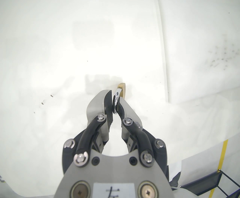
Prompt: Give me the range from the camera to the spot at <126, 16>. Measure in mm.
Response: ~142mm

Prompt: How far is it from the spot at <126, 16> over to the spot at <56, 54>? Measure in mm.
Response: ~133mm

Prompt: Pick the farther one: the spot at <42, 105> or the spot at <209, 82>.
Response: The spot at <209, 82>

Prompt: What's the range from the camera to the spot at <205, 65>? Measure in mm.
Response: ~179mm

Prompt: Distance of the spot at <29, 130> from the lens? Measure in mm.
Response: ~170mm

Prompt: Tell me how far into the scene the spot at <56, 54> sits, measured from the camera. Measure in mm.
Response: ~144mm

